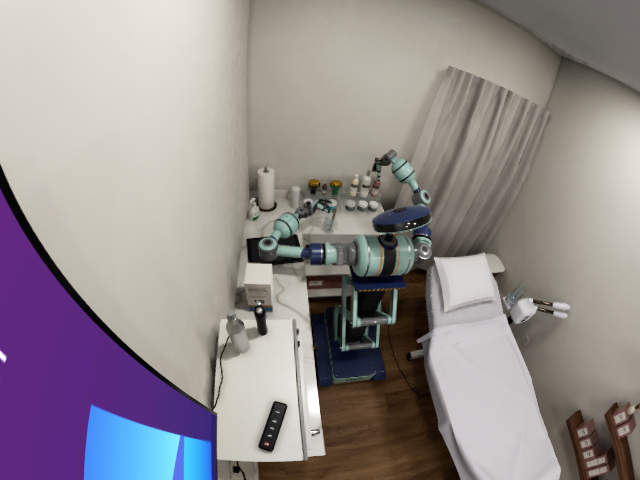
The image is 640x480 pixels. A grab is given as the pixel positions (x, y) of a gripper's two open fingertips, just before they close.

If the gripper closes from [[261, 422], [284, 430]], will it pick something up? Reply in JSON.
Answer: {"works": true}

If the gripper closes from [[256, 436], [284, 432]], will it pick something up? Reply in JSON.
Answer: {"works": true}

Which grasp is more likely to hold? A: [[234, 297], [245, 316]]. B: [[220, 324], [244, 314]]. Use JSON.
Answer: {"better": "B", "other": "misses"}

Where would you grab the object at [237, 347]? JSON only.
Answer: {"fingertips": [[220, 323], [244, 318]]}

